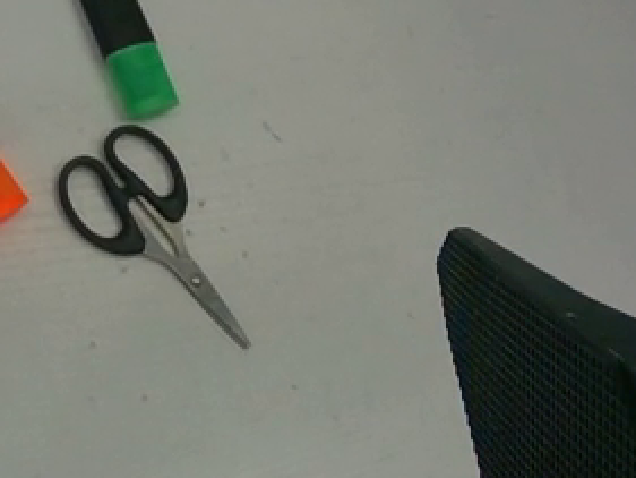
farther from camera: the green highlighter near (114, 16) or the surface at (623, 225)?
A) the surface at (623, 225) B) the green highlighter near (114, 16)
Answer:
A
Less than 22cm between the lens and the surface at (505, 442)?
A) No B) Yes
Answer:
B
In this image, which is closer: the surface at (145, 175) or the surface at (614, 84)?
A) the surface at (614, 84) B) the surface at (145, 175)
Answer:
B
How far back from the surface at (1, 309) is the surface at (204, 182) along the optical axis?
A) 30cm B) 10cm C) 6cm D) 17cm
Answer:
C
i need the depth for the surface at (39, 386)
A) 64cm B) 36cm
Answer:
B
